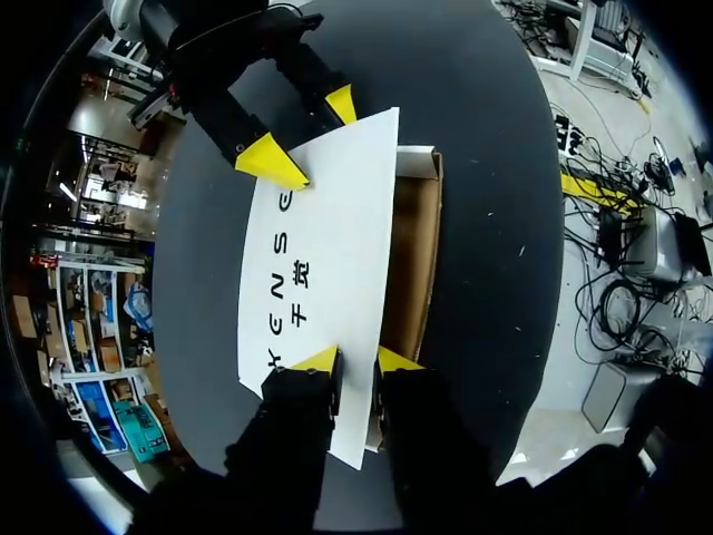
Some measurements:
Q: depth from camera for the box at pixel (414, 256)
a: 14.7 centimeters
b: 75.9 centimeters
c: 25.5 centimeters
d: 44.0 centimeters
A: a: 14.7 centimeters
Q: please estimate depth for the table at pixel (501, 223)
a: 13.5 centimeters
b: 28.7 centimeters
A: a: 13.5 centimeters
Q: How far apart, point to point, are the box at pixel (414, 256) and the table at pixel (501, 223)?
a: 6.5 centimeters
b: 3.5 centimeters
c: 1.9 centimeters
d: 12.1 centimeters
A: a: 6.5 centimeters
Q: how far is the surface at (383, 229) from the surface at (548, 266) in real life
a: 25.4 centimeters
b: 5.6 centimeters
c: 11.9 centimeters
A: c: 11.9 centimeters
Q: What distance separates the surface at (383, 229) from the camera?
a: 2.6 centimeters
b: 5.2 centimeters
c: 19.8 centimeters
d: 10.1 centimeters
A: d: 10.1 centimeters
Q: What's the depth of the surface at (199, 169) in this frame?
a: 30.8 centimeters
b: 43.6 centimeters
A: a: 30.8 centimeters
